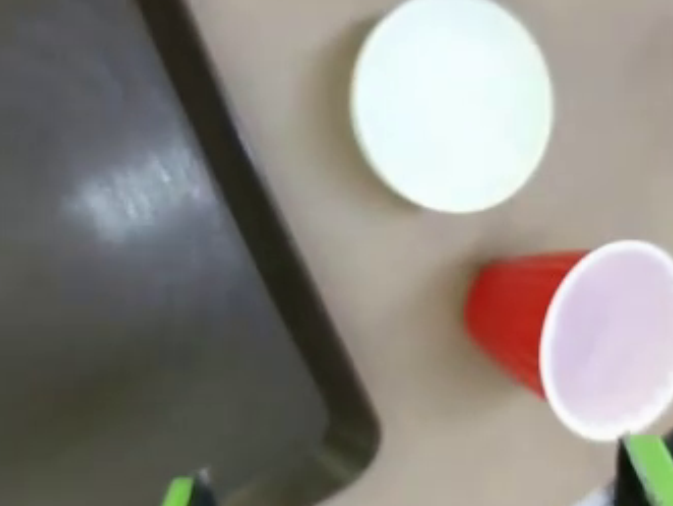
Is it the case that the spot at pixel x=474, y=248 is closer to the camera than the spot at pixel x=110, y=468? No.
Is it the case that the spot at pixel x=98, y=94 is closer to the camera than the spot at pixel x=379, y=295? Yes.
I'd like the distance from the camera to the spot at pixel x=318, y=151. 403 mm.
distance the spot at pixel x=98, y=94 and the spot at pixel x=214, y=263 104 mm.
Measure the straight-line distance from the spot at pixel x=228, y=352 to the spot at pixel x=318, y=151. 120 mm.
